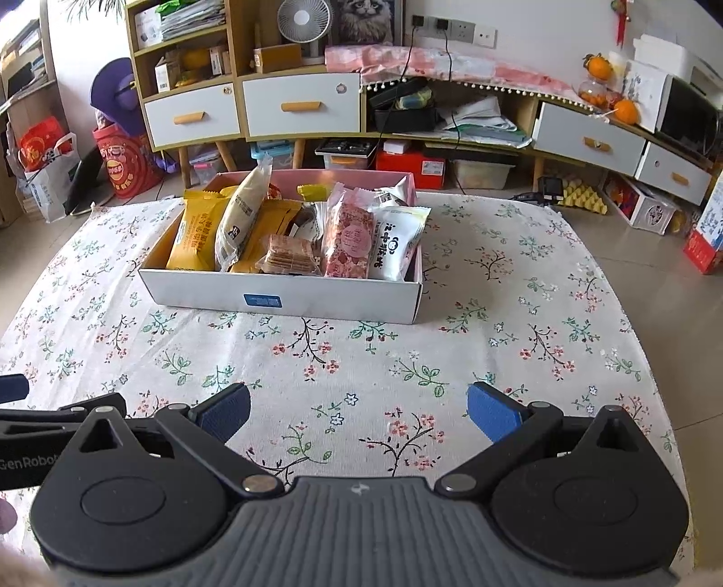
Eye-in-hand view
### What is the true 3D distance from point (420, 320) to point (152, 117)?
Approx. 117.8 centimeters

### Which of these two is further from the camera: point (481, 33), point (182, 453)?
Point (481, 33)

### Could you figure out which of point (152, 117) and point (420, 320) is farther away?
Point (152, 117)

